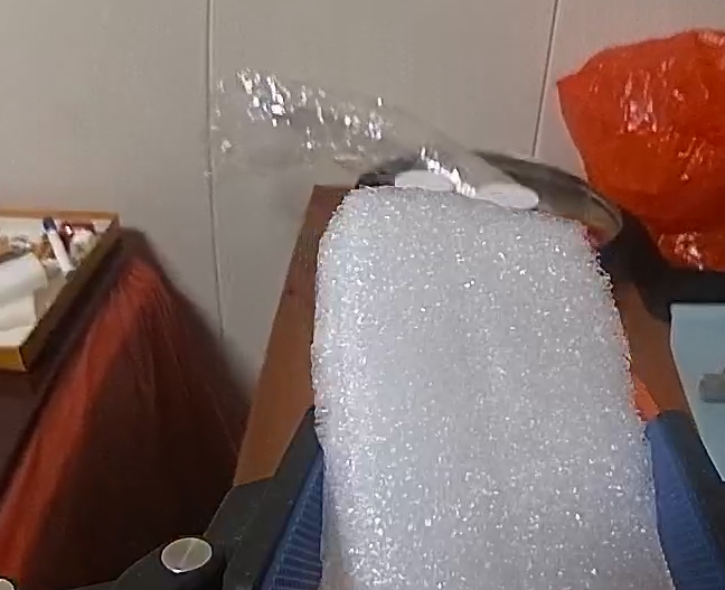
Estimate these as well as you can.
Distance of pixel [288, 424] from the lens? Reply in plain English.

The camera is 475 mm from pixel [288, 424].

How far away from the viewer does pixel [131, 498] sit? Reply in plain English.

It's about 698 mm away.

Pixel [75, 399] — depth? Reply in plain English.

Roughly 628 mm from the viewpoint.

Pick the nearer of pixel [695, 301] and pixel [137, 112]. Reply in plain English.

Looks like pixel [695, 301].

What's the distance to pixel [99, 312] from the camera position? Reply in plain English.

Roughly 737 mm from the viewpoint.

Report the depth value at pixel [33, 427]. Reply in plain English.

Roughly 571 mm from the viewpoint.

